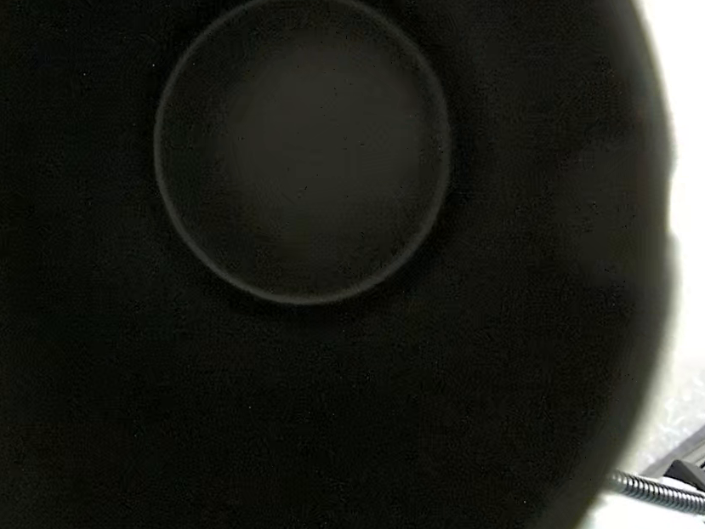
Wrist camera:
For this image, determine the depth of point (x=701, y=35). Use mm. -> Around 660 mm
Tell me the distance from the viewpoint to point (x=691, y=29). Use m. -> Around 0.658 m
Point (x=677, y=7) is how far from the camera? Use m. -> Around 0.650 m
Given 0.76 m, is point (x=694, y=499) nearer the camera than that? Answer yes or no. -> Yes
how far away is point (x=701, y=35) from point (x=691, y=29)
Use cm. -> Around 1.0 cm
